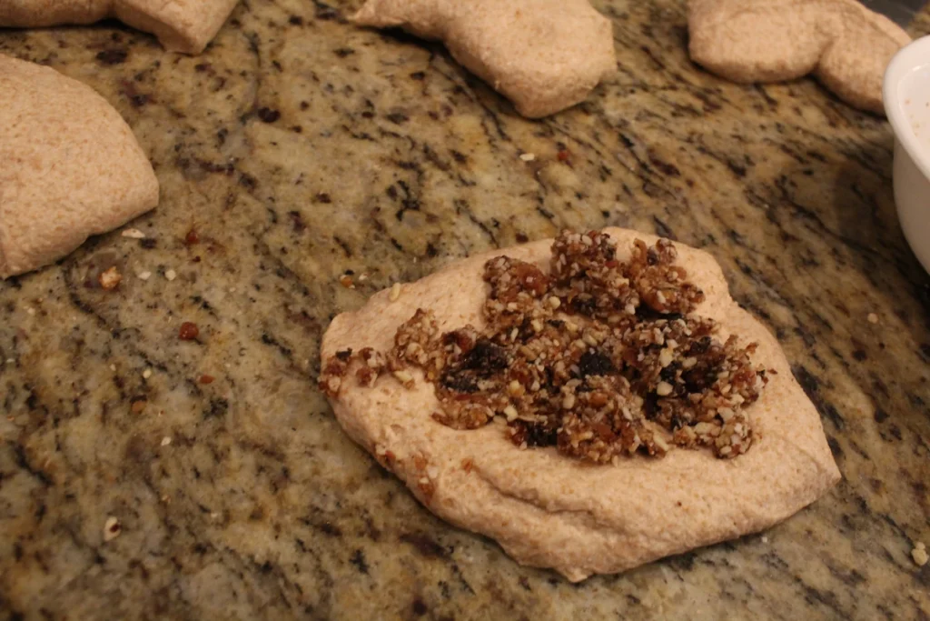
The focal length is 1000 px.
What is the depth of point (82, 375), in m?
0.288
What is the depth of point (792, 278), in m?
0.341
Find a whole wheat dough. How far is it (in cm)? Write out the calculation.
Location: (575, 489)
Endpoints: (333, 399), (827, 489)
Size in pixels = √((827 − 333)² + (489 − 399)²) = 502 px
Real size ≈ 13.5 cm
Depth = focal length × real size ÷ size in pixels = 1000 × 13.5 ÷ 502 = 26.9 cm
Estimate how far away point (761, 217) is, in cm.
35.7
